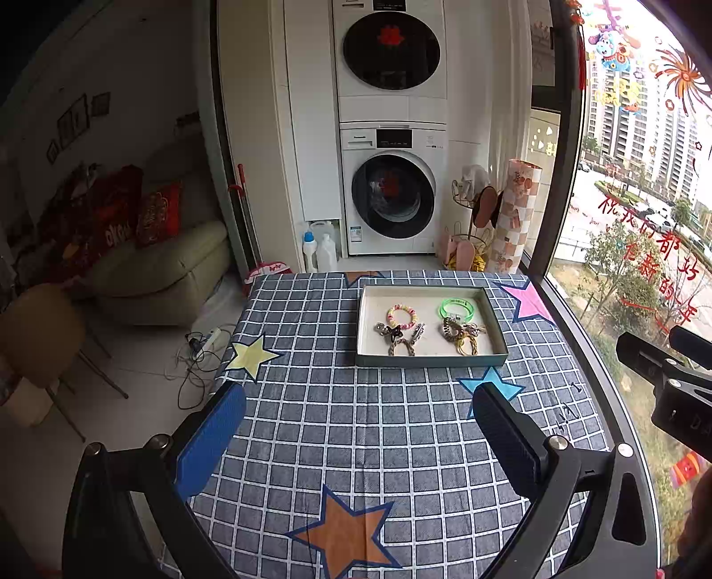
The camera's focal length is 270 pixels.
The range offset of point (x=479, y=317) beyond point (x=256, y=494) is 0.26 m.
In this image, the depth of point (x=524, y=503) is roughly 0.28 m.
The estimated depth of point (x=493, y=466) from the camera is 0.34 m.
The counter near (x=356, y=446) appears at a camera distance of 0.39 m.
Looking through the camera, point (x=433, y=130) is about 1.26 m away.
